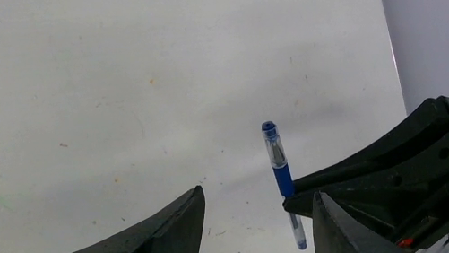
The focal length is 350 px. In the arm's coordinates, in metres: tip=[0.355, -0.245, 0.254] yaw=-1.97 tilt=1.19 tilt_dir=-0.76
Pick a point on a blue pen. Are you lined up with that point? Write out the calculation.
Blue pen: pixel (270, 132)
Going straight down, the gripper lands at: (99, 205)
Gap right in the image ~ 0.037 m
Gap up in the image ~ 0.041 m
Image right, in the arm's axes = (cos(yaw), sin(yaw)) = (cos(-1.97), sin(-1.97)) = (-0.389, -0.921)
Image up, in the arm's axes = (-sin(yaw), cos(yaw)) = (0.921, -0.389)
Move = gap right * image right + gap up * image up = 0.037 * (-0.389, -0.921) + 0.041 * (0.921, -0.389) = (0.023, -0.050) m
New position = tip + move = (0.355, -0.245) + (0.023, -0.050) = (0.378, -0.295) m
Length of the move = sqrt(0.023**2 + (-0.050)**2) = 0.055 m
Lined up (within 0.02 m)? 0.055 >= 0.02, so no
